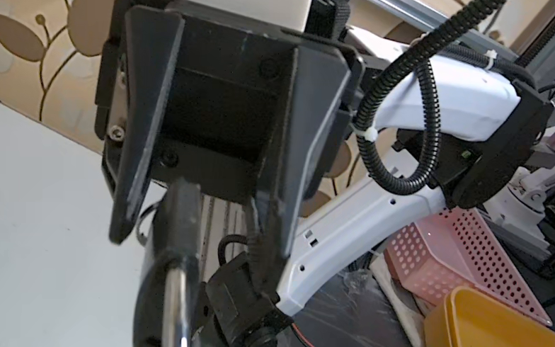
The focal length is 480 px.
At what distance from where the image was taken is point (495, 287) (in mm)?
1046

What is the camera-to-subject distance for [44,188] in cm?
62.6

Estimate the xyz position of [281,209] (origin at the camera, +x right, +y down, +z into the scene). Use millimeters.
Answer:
(0, 8, 137)

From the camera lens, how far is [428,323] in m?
0.849

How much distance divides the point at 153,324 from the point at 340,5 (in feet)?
0.702

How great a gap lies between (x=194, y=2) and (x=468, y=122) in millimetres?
326

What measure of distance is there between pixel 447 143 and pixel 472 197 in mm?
59

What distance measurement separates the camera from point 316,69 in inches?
6.35

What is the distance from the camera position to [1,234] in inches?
21.33

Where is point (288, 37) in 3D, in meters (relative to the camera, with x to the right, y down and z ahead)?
(0.003, -0.047, 0.173)

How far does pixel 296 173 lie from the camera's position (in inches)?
5.56

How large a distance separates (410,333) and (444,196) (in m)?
0.416

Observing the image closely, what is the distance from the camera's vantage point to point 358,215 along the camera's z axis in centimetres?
51.1

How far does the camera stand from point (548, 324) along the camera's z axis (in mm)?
937

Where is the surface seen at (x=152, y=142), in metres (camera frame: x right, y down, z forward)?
(-0.038, -0.009, 0.139)

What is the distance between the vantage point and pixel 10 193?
0.589 meters

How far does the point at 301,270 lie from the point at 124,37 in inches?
15.10
